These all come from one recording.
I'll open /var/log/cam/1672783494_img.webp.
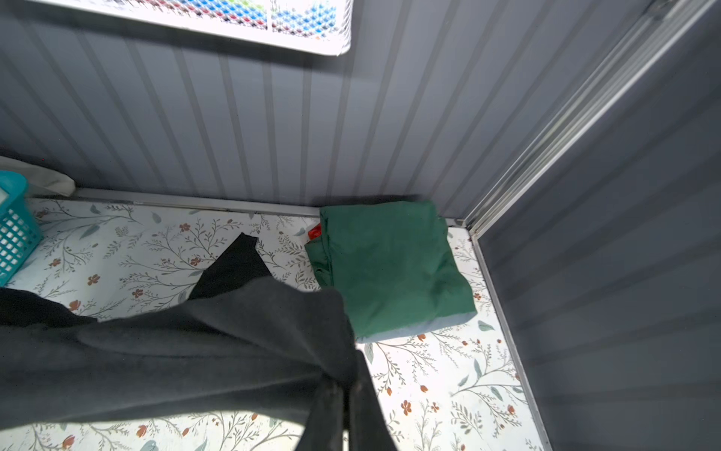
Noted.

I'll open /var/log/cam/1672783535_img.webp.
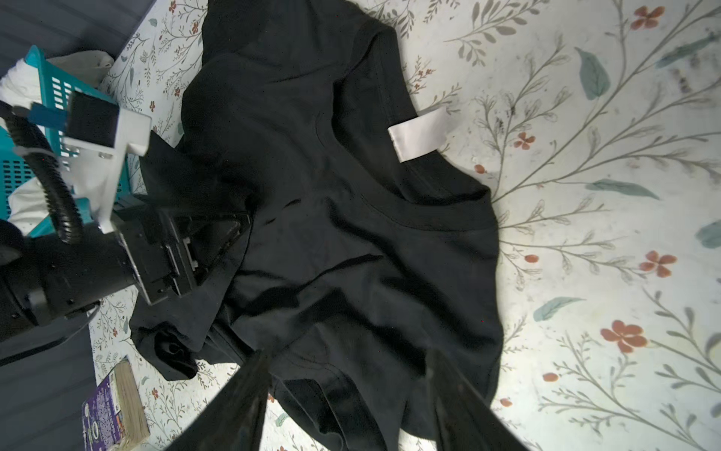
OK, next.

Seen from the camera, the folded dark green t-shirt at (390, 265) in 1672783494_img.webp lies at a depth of 409 mm.
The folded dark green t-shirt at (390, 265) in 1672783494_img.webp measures 249 mm across.
